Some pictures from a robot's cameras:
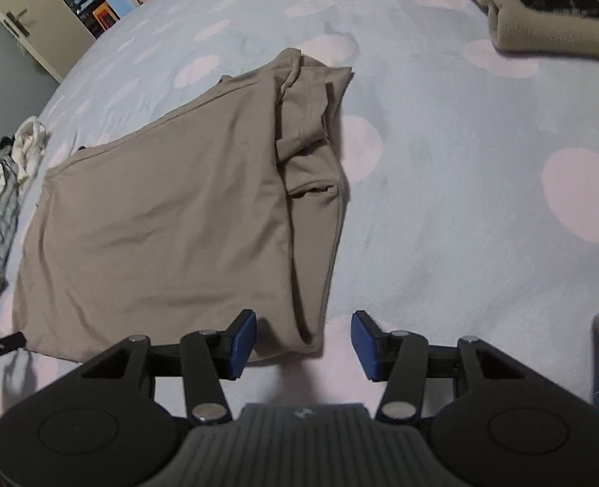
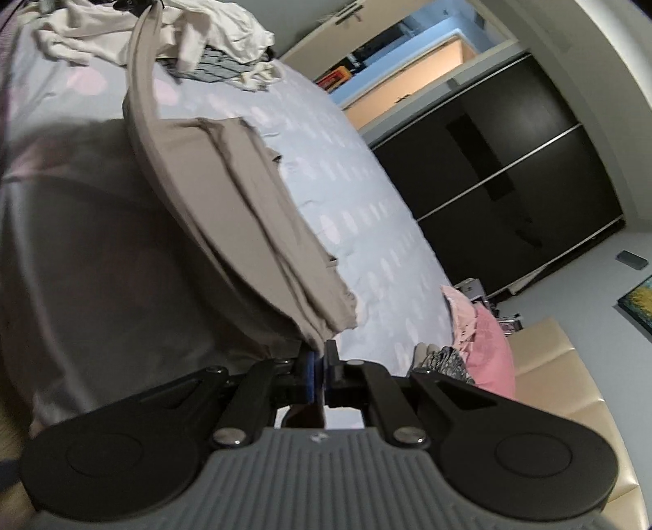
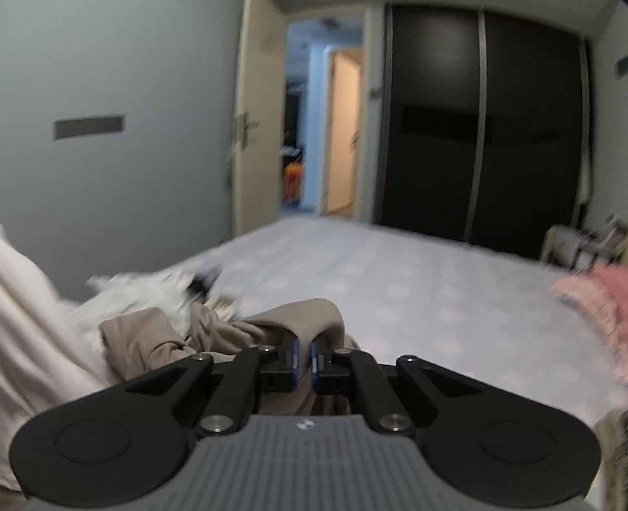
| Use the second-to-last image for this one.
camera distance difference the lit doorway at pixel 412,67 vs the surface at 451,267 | 0.712 meters |
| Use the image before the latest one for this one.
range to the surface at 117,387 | 0.194 meters |
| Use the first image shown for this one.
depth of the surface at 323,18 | 0.328 meters |
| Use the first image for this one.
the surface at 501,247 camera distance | 0.150 meters |
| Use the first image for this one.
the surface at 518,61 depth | 0.198 meters |
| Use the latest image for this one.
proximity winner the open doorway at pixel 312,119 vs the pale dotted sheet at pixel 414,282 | The pale dotted sheet |
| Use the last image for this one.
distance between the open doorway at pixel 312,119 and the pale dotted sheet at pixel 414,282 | 3.108 meters |
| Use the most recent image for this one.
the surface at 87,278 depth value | 1.288 meters |
